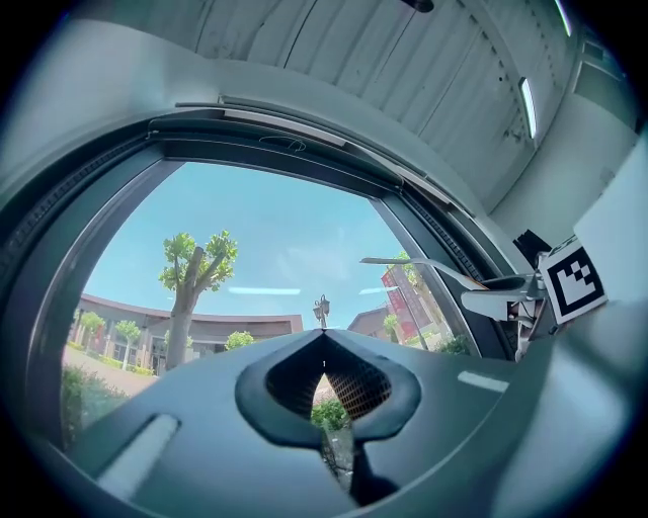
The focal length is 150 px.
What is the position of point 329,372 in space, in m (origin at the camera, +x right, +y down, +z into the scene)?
(0.004, 0.083, 0.093)

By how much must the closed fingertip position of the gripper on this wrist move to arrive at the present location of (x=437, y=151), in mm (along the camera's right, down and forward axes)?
(1358, -1304, 1276)

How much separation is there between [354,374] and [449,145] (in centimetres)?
247.0

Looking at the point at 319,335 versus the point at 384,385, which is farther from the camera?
the point at 319,335

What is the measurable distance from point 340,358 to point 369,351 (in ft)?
0.067

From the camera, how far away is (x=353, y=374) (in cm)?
7.1

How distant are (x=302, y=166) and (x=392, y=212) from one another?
1.159 ft

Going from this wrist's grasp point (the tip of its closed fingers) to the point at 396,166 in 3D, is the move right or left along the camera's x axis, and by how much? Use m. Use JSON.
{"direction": "right", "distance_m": 0.342}

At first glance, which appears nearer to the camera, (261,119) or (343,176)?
(343,176)

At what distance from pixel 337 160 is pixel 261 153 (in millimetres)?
210

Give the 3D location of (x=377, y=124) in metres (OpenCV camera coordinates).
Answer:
(0.439, -1.079, 1.010)

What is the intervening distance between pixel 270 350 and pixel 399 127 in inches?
69.75

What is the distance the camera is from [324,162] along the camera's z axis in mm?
382

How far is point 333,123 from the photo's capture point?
891 mm

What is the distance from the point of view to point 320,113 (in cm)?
83.7

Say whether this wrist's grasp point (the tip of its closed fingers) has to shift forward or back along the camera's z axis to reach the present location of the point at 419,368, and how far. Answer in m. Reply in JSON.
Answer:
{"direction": "back", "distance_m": 0.058}

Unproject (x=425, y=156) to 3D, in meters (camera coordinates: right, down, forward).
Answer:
(1.078, -1.050, 1.290)

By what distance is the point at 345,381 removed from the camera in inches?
3.05

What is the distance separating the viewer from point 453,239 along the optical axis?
347 millimetres

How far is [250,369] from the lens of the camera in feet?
0.182

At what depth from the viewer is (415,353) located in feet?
0.208

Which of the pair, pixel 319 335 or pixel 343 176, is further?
pixel 343 176

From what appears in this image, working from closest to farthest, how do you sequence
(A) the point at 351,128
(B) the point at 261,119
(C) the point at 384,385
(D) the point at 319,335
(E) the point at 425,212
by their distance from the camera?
(C) the point at 384,385
(D) the point at 319,335
(E) the point at 425,212
(B) the point at 261,119
(A) the point at 351,128

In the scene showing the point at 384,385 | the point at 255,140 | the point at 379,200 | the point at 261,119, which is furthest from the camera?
the point at 261,119

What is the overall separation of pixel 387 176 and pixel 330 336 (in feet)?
1.835

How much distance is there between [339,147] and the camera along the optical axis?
101.0 cm

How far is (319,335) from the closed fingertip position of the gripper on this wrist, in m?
0.020
